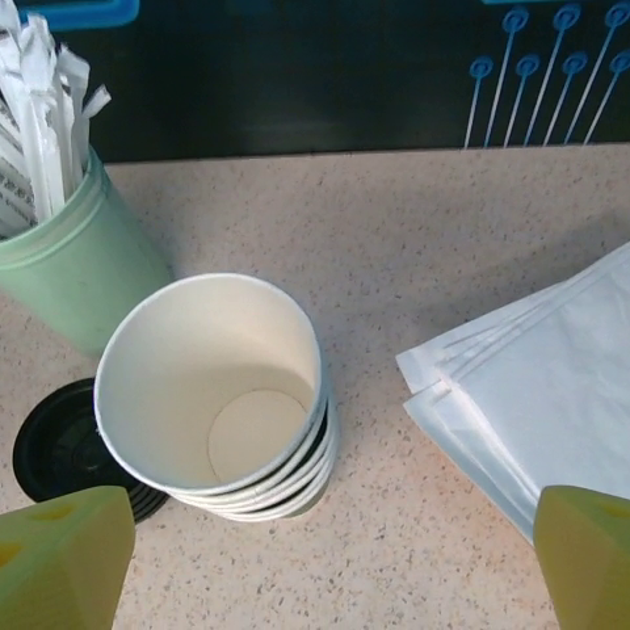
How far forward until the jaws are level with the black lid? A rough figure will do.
19 centimeters
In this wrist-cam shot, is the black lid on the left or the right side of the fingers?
left
